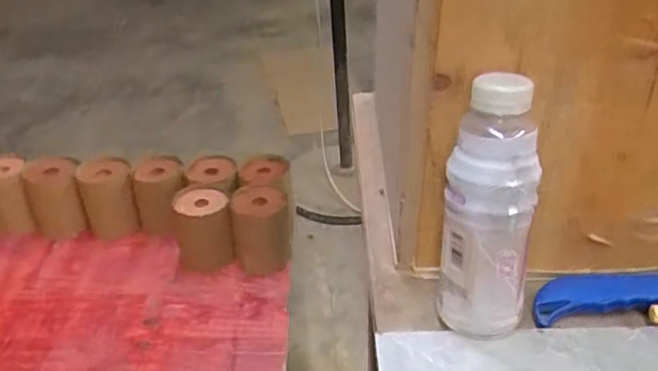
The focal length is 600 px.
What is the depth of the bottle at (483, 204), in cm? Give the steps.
Edge pixels: (501, 71), (481, 337)
Physical size ≈ 19.6 cm
Size in the image = √((501 − 481)² + (337 − 71)²) = 267 px
Distance = focal length × physical size / size in the image = 600 × 19.6 / 267 = 44.0 cm
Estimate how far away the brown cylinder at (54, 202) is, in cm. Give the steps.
Edge pixels: (47, 157), (61, 238)
Physical size ≈ 13.1 cm
Size in the image = √((61 − 47)² + (238 − 157)²) = 82 px
Distance = focal length × physical size / size in the image = 600 × 13.1 / 82 = 95.9 cm
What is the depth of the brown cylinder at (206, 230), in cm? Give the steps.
Edge pixels: (199, 187), (207, 273)
Physical size ≈ 13.0 cm
Size in the image = √((207 − 199)² + (273 − 187)²) = 86 px
Distance = focal length × physical size / size in the image = 600 × 13.0 / 86 = 90.7 cm
